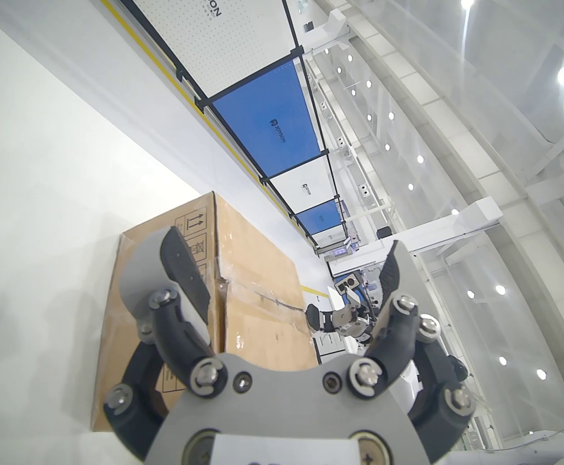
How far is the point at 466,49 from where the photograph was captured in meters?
3.439

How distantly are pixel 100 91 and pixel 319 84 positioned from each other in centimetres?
674.5

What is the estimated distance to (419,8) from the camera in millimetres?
3874

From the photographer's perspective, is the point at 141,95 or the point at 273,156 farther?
the point at 273,156

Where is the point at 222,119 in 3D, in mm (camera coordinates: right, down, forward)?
(-675, -1279, 2392)

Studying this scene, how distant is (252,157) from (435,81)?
479.4cm

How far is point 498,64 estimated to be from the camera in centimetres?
302.9

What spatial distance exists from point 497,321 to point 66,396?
24.680 feet

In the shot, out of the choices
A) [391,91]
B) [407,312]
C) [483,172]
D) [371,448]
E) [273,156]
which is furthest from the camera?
[391,91]

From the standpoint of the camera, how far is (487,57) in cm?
315.6

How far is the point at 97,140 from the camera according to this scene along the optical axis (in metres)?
0.323

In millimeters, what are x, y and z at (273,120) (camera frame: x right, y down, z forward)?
(-105, -1350, 2555)

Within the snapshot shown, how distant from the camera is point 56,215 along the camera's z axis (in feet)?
0.792

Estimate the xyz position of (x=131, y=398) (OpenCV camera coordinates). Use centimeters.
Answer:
(-4.8, 5.3, 6.5)

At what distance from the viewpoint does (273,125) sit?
2.621 metres

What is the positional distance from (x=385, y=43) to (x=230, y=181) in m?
6.246

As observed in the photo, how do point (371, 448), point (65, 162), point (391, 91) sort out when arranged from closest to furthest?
point (371, 448) → point (65, 162) → point (391, 91)

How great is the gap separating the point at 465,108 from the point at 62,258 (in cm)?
618.8

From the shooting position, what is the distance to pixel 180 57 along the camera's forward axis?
1.793 m

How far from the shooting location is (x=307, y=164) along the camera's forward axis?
334.9 centimetres

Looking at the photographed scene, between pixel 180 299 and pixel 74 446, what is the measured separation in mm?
263

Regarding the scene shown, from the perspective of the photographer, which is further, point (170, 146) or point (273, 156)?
point (273, 156)

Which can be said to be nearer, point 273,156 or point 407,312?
point 407,312
